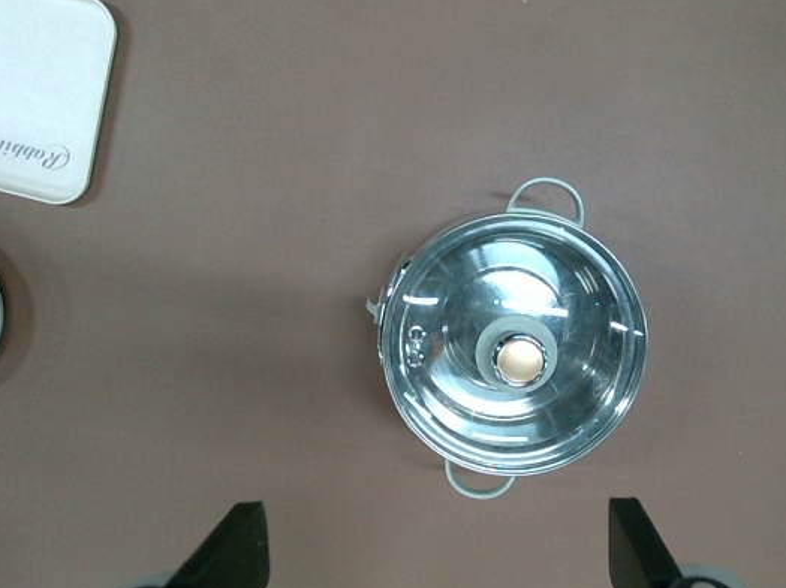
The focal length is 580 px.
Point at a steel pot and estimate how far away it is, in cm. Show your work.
Position in the image: (511, 322)
Opposite edges: (400, 411), (628, 275)
Span in pixels = √((628 - 400)² + (411 - 275)²) = 265 px
True span ≈ 24.5 cm
Depth = focal length × true span / span in pixels = 580 × 24.5 / 265 = 53.6 cm
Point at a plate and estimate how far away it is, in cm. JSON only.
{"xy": [56, 33], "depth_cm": 60.0}
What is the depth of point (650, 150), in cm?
64.0
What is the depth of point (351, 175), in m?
0.633
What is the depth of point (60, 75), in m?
0.605
